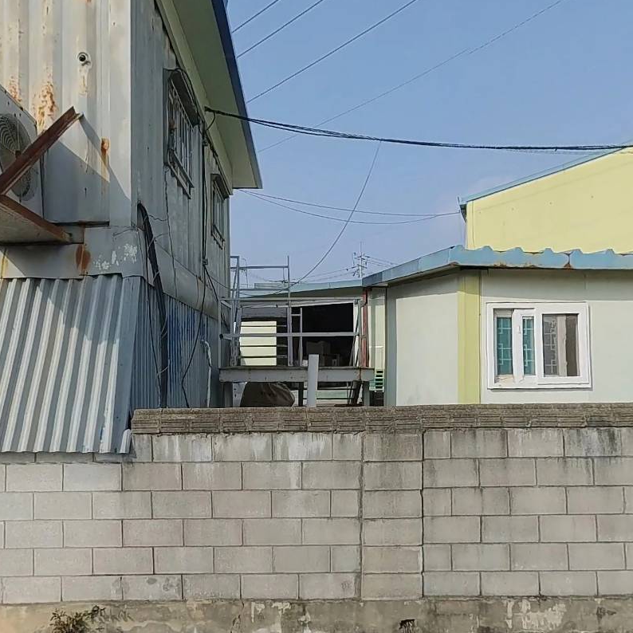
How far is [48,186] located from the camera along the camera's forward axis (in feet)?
12.1

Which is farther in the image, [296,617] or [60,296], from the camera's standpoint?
[60,296]

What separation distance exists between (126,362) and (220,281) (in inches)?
187

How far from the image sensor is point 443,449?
3104 millimetres

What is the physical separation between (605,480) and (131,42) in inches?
157

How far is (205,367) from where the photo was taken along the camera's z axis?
631 centimetres

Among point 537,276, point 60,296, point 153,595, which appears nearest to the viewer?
point 153,595

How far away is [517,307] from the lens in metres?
5.95

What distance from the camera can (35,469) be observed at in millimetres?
2944

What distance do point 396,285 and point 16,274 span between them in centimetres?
471

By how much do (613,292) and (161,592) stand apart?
17.3ft

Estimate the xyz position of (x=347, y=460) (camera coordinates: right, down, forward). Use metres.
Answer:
(0.16, 0.79, 3.06)

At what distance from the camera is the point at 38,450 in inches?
114

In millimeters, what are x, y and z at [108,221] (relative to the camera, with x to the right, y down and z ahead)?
(-1389, -627, 3706)

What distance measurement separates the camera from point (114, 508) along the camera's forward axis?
9.66ft

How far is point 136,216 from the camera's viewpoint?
12.5 ft

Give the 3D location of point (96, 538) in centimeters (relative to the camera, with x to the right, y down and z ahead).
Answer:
(-119, 120, 293)

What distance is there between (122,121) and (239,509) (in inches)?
103

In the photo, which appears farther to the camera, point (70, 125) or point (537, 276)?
point (537, 276)

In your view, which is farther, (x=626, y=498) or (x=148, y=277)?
(x=148, y=277)

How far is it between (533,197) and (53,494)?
572 inches

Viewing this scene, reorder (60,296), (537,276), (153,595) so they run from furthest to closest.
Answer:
(537,276)
(60,296)
(153,595)

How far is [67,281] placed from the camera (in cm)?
361
